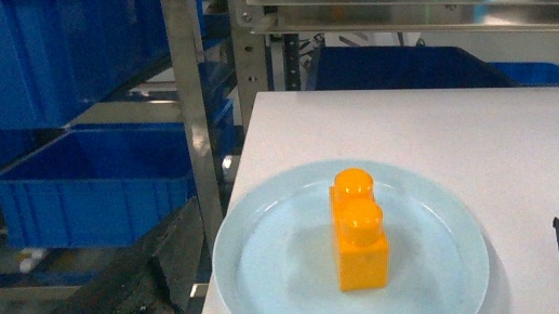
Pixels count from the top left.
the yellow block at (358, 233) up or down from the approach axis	down
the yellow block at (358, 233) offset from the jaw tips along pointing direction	0.112 m
